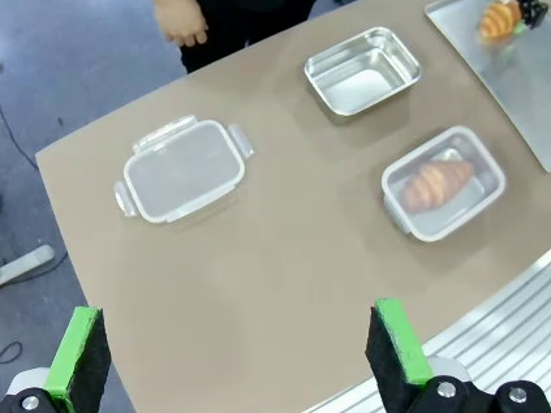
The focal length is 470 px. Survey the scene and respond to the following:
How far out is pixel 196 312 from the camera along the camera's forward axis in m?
0.706

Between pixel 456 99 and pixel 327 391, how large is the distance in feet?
1.819

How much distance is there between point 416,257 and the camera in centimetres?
73.2

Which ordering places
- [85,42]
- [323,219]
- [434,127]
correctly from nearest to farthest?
[323,219] → [434,127] → [85,42]

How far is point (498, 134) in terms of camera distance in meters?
0.796

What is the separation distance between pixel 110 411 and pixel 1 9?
201.4 centimetres

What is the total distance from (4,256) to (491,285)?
1.702 metres

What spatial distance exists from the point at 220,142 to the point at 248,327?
30.7 centimetres

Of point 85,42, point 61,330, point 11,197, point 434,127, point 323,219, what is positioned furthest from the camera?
point 85,42

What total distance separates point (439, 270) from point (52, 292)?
1.411m

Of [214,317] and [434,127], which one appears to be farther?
[434,127]

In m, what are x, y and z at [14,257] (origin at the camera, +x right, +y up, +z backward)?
(-1.014, -0.210, -1.650)

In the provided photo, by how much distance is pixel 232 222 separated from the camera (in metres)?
0.750

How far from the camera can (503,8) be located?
2.706 ft

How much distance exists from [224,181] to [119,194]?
17.9cm

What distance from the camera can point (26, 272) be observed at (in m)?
1.620

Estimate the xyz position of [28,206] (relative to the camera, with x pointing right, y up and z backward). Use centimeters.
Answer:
(-98.6, -0.8, -171.1)

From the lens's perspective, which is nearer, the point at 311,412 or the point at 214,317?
the point at 214,317

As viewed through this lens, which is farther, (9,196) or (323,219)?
(9,196)

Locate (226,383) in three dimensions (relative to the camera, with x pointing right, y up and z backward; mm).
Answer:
(-71, -266, -674)

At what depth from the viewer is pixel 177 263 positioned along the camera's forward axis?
728 millimetres

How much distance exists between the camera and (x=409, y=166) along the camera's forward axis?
0.742 meters

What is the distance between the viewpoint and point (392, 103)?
812 mm
